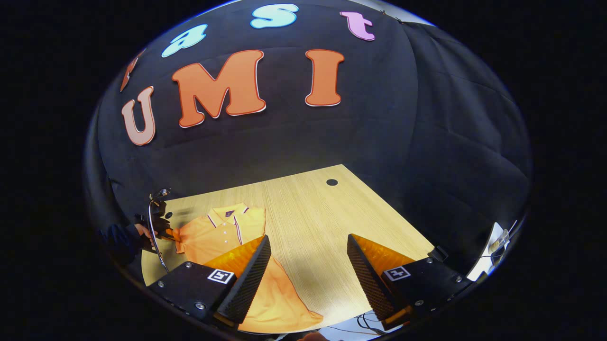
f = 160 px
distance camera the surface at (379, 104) ~0.609 meters.
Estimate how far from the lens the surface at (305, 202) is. ~0.587 meters.
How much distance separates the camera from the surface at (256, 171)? ~0.680 meters.
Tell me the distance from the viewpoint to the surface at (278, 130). ~0.587 meters.
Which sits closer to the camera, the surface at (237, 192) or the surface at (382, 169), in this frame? The surface at (237, 192).
